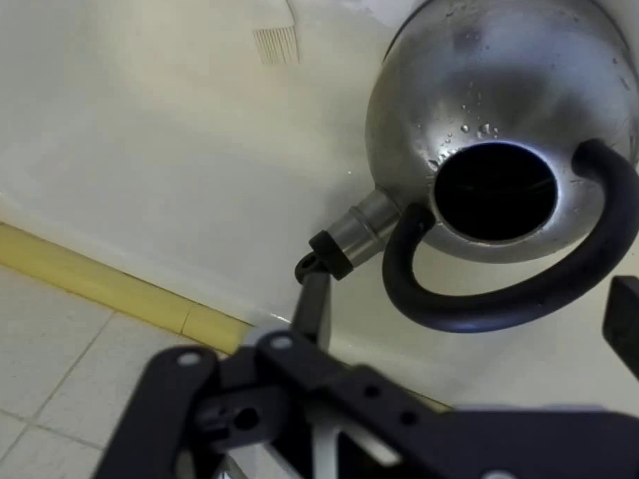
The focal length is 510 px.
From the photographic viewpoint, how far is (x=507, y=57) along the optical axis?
27.9cm

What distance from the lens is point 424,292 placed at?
25.2 cm

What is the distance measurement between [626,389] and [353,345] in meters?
0.32

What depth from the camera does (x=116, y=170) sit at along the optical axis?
1.411ft

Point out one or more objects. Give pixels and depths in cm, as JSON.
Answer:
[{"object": "kettle", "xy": [513, 77], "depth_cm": 27.6}]

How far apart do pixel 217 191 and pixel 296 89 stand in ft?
0.36

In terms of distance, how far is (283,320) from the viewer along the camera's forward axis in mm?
402

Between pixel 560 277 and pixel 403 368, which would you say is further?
pixel 403 368

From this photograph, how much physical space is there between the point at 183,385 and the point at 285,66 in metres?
0.37

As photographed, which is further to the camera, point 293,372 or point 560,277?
point 560,277

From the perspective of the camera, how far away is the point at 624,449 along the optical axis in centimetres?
8.1

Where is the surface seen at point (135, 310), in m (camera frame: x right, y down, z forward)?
(-0.138, 0.054, 0.405)

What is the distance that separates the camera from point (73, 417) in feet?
1.14

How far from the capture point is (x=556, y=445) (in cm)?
8.3

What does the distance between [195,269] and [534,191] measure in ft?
0.83

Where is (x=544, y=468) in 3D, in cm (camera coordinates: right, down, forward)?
(3.6, 3.7, 7.8)

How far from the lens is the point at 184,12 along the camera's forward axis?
1.383 ft

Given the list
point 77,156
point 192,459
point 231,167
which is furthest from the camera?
point 231,167
